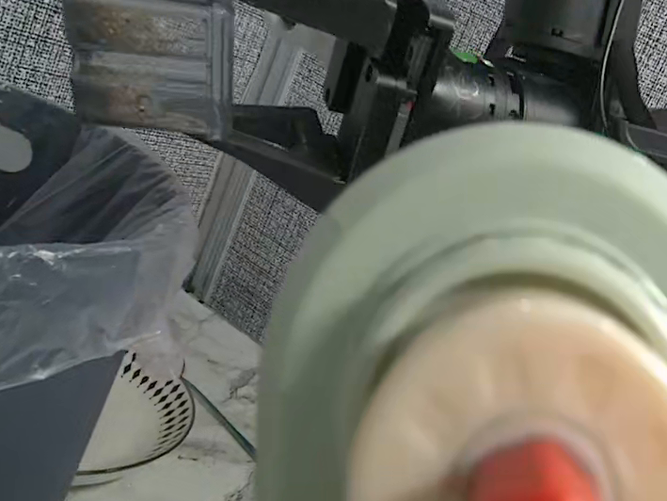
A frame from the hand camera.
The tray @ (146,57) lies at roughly 268 mm from the camera.
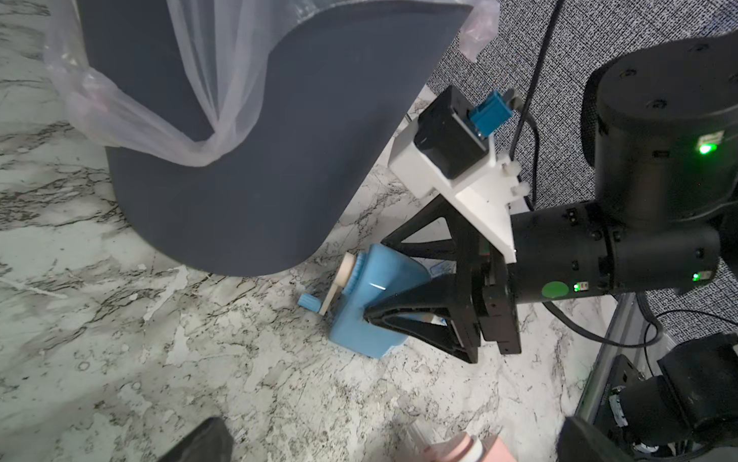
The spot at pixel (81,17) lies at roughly 159 mm from the camera.
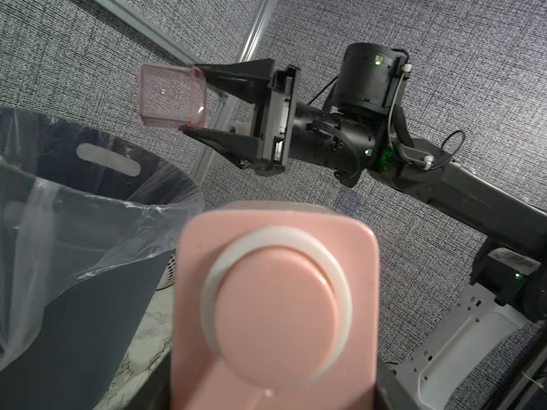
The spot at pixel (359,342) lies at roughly 71 mm from the camera.
